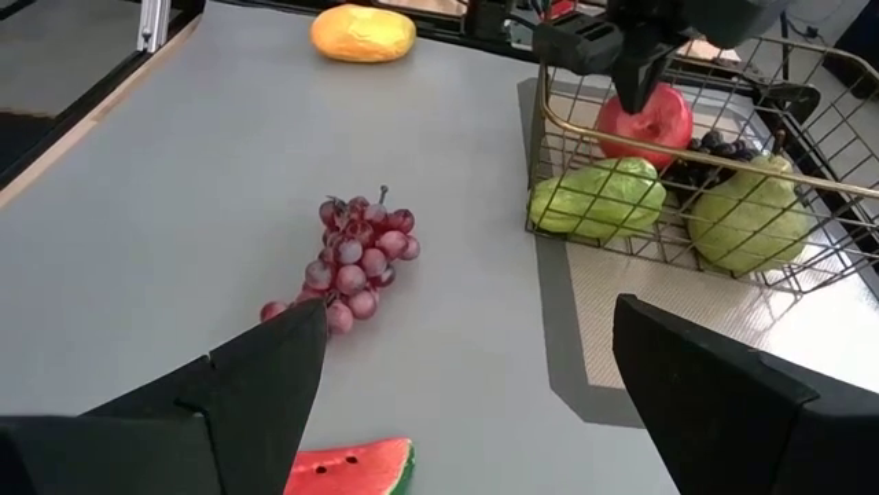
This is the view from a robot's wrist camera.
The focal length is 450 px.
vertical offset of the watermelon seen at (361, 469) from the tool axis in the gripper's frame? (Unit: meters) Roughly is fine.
You'd move 0.13m down.
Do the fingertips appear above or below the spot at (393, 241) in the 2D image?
In the 2D image, the fingertips are below the spot at (393, 241).
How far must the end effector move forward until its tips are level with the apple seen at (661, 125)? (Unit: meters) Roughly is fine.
Roughly 0.27m ahead of the tips.
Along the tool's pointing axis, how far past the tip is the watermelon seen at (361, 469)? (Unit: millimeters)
73mm in the pointing direction.
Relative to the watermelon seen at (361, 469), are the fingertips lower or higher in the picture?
The fingertips are higher in the picture.
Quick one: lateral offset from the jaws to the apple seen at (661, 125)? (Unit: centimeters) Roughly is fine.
17cm to the right, more or less.
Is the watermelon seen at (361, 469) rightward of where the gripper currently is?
no
